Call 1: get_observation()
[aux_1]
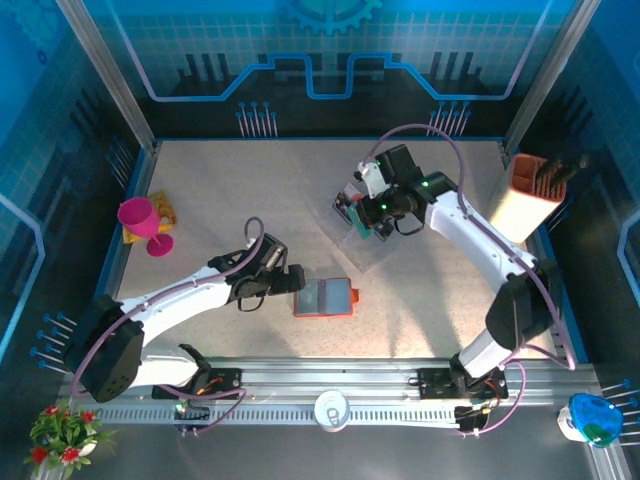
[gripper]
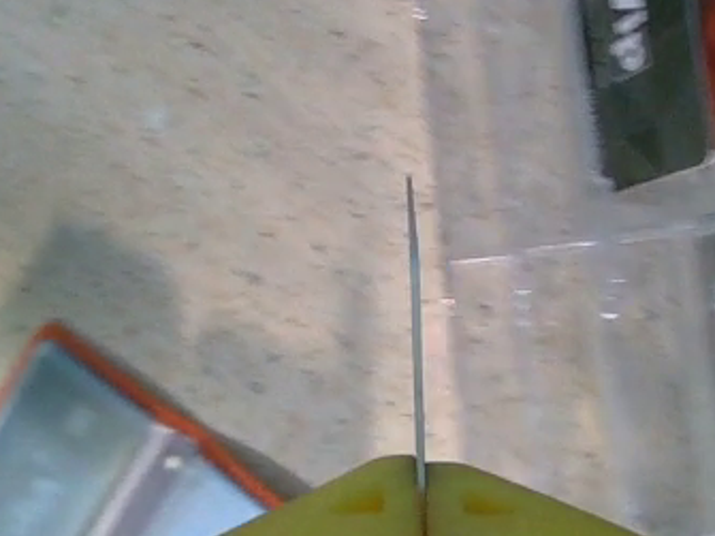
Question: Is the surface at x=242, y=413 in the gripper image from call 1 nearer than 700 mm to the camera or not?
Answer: Yes

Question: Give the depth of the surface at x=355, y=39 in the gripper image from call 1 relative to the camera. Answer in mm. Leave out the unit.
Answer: 298

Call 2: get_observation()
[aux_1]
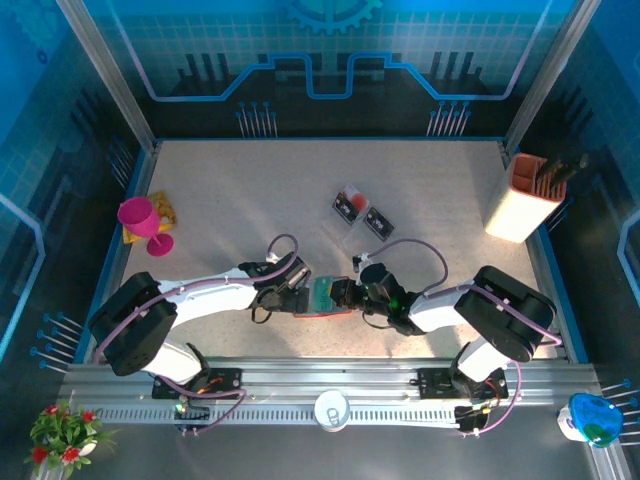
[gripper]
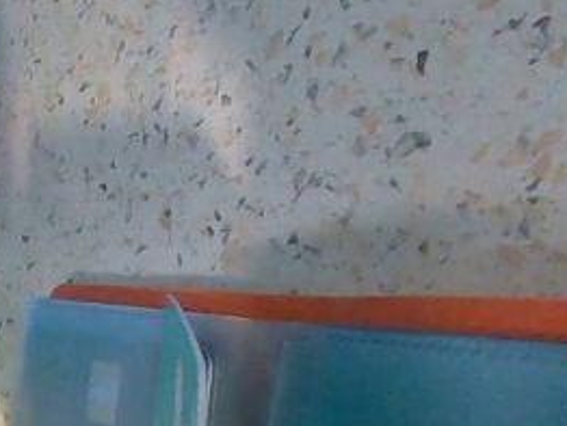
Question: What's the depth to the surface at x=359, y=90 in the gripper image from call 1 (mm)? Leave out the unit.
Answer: 296

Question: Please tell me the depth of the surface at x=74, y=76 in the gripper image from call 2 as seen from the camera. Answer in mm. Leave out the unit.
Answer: 193

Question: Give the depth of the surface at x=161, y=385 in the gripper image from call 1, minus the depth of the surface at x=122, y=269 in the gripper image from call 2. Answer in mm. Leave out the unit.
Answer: 146

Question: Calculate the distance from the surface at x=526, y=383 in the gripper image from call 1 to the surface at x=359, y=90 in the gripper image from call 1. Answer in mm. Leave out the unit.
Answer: 117

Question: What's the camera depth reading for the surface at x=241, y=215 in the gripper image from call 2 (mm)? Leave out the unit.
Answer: 146

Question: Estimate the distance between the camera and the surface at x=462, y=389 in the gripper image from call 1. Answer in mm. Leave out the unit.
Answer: 282

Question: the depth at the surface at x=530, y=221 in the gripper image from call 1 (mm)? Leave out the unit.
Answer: 278

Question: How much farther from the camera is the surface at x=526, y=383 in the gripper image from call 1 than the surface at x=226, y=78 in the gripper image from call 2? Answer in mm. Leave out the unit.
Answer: 120

